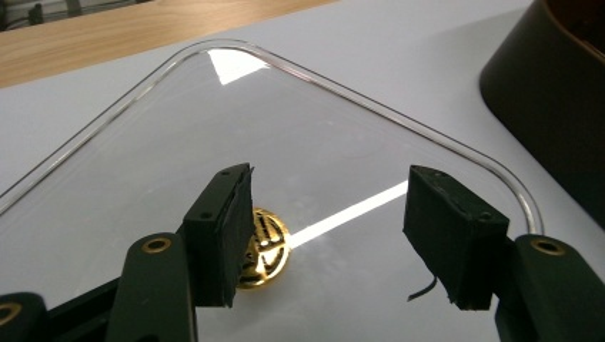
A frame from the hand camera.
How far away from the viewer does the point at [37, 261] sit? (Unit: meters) Approx. 0.159 m.
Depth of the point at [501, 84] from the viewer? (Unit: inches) Approx. 8.5 in.
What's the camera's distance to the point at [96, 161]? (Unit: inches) Approx. 7.5 in.
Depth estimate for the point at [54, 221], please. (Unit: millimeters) Approx. 170 mm.
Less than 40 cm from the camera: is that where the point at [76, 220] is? Yes.
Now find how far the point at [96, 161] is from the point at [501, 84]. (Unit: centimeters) Approx. 27.4 cm.
